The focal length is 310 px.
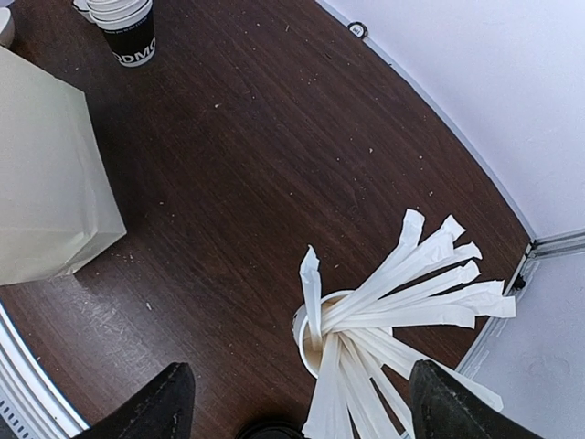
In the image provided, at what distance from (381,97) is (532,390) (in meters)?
0.50

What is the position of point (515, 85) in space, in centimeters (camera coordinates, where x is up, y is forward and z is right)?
(19.7, 35.5, 32.8)

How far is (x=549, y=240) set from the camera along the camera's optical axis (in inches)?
18.05

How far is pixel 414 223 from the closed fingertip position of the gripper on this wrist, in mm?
136

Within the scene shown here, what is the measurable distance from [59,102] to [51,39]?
0.963 feet

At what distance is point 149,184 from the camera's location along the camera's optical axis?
35.6 centimetres

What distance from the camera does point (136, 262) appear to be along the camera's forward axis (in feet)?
1.09

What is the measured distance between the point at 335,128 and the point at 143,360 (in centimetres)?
39.6

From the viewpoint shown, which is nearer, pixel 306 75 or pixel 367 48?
pixel 306 75

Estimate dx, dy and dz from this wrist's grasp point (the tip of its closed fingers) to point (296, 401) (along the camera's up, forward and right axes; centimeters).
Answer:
(-17.0, 24.3, -0.2)

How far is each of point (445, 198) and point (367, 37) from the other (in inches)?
12.82

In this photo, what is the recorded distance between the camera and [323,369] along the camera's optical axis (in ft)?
0.76

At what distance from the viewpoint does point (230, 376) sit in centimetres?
32.7

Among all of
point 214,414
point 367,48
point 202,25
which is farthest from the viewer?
point 367,48

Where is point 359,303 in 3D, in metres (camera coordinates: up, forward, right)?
(-0.069, 0.240, 0.050)

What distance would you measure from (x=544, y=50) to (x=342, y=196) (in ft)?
1.18

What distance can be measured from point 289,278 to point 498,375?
0.37 metres

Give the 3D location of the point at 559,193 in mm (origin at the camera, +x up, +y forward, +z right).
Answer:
(41, 397, 450)

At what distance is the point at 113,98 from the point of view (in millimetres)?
368

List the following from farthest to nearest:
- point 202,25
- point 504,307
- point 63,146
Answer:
point 202,25 → point 63,146 → point 504,307

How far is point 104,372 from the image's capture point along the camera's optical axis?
29.3cm

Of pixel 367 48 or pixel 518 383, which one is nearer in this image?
pixel 518 383

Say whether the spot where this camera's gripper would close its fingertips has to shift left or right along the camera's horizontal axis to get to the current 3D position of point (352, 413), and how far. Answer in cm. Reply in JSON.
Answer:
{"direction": "right", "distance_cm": 3.6}

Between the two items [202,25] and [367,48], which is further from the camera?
[367,48]

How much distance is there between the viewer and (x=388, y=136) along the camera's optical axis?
44.3 cm

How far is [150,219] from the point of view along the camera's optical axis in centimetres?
34.7

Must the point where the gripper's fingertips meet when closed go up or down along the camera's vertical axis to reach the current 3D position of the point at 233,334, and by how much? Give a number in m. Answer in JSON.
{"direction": "down", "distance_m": 0.081}
